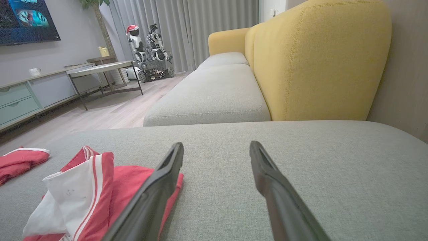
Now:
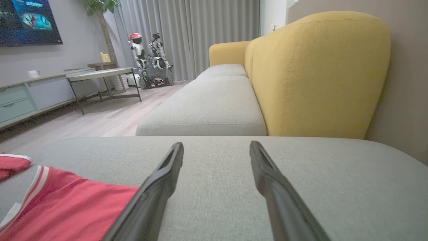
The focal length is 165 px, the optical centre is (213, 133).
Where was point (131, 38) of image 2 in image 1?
[128, 30]
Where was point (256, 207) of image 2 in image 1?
hidden
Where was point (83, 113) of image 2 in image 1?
[86, 108]
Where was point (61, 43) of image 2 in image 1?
[58, 39]
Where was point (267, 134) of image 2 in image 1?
[271, 119]
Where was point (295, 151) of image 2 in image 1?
[299, 133]
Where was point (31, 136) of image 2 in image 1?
[38, 133]
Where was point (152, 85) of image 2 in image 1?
[152, 78]
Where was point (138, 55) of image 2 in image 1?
[136, 48]
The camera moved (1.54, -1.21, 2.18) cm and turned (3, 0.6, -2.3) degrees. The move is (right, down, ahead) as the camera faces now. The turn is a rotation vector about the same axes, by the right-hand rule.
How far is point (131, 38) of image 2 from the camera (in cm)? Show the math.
Match in image 1: (128, 30)
Lens distortion: small
With the camera's turn undone = (128, 30) rotated by (-3, -0.6, 2.3) degrees = (132, 38)
Disparity in x = 132 - 131 = 1 px, too small to triangulate
Depth by eye ≈ 335.8 cm
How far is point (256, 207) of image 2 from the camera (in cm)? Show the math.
Match in image 1: hidden, so can't triangulate
Depth by eye ≈ 24.3 cm
